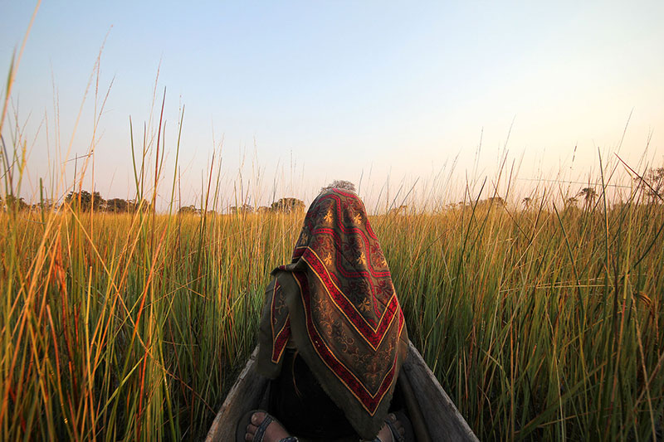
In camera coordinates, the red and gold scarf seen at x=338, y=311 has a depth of 3.9 feet.
